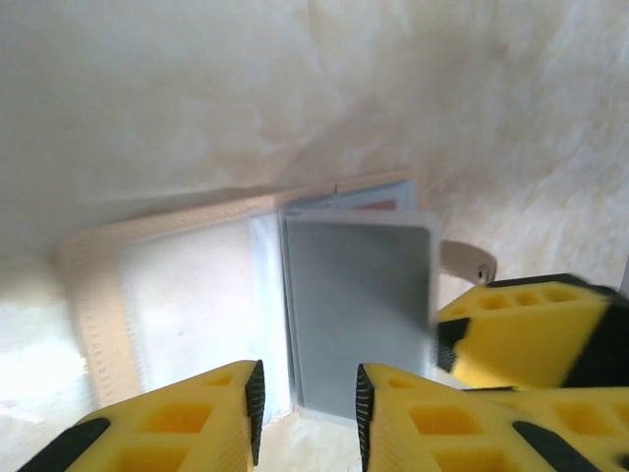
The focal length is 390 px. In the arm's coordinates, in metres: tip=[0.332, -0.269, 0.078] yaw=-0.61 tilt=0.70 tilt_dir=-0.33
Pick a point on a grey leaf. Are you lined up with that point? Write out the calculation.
Grey leaf: pixel (359, 305)
Where the gripper would land if lowered straight down: (204, 297)
Offset right in the image ≈ 0.048 m
Offset up in the image ≈ -0.006 m
Image right, in the arm's axes = (cos(yaw), sin(yaw)) = (cos(-0.61), sin(-0.61)) = (0.820, -0.573)
Image up, in the arm's axes = (-sin(yaw), cos(yaw)) = (0.573, 0.820)
Move = offset right * image right + offset up * image up = 0.048 * (0.820, -0.573) + (-0.006) * (0.573, 0.820) = (0.036, -0.032) m
Goal = tip + move = (0.332, -0.269) + (0.036, -0.032) = (0.368, -0.301) m
Length of the move = sqrt(0.036^2 + (-0.032)^2) = 0.048 m
Lined up (within 0.02 m)? 0.048 >= 0.02, so no
